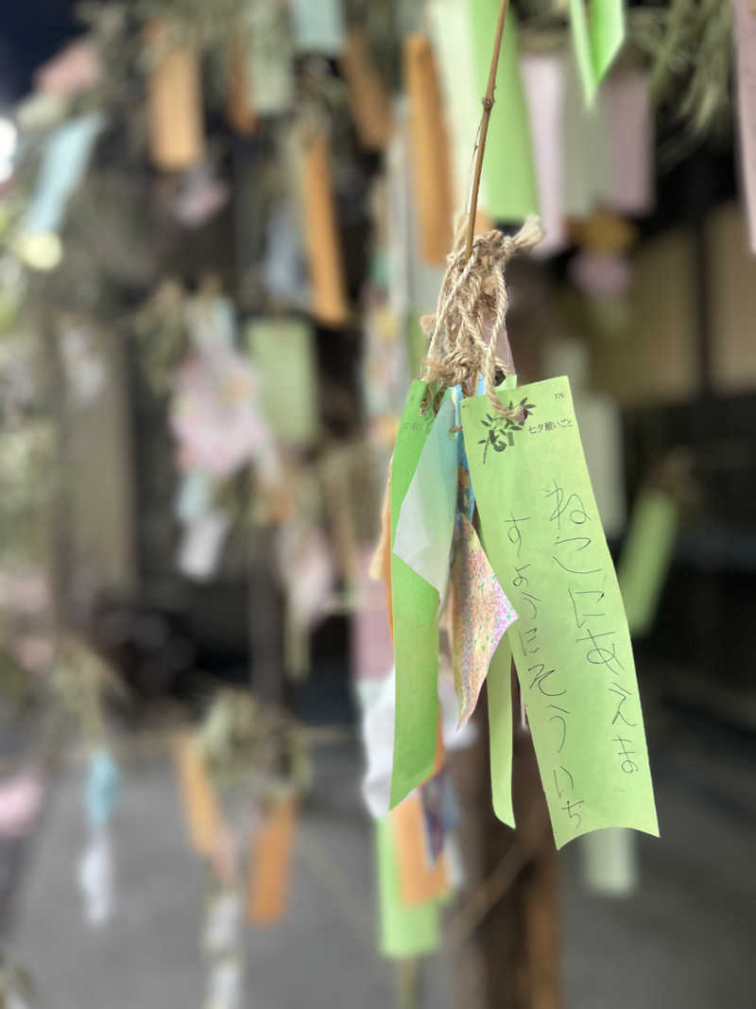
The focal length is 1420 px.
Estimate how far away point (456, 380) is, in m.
0.564
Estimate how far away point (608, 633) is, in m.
0.551
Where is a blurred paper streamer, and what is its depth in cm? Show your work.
Position in the image: (427, 150)
Opposite edges: (418, 33), (439, 264)
Size in the image = √((439 - 418)² + (264 - 33)²) = 232 px
Real size ≈ 15.8 cm
Depth = focal length · real size / size in the image = 1420 · 15.8 / 232 = 96.7 cm
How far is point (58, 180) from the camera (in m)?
1.242
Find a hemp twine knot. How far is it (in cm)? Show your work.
Position in the image: (472, 312)
Opposite edges: (451, 387), (495, 231)
Size in the image = √((495 - 451)² + (387 - 231)²) = 162 px
Real size ≈ 6.5 cm
Depth = focal length · real size / size in the image = 1420 · 6.5 / 162 = 57.0 cm
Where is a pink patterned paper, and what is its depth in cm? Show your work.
Position in the image: (474, 617)
Opposite edges: (463, 724), (467, 518)
Size in the image = √((467 - 463)² + (724 - 518)²) = 206 px
Real size ≈ 8.2 cm
Depth = focal length · real size / size in the image = 1420 · 8.2 / 206 = 56.5 cm
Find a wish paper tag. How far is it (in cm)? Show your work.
Position in the image: (562, 612)
Opposite edges: (518, 390), (610, 826)
Size in the image = √((610 - 518)² + (826 - 390)²) = 446 px
Real size ≈ 17.5 cm
Depth = focal length · real size / size in the image = 1420 · 17.5 / 446 = 55.7 cm
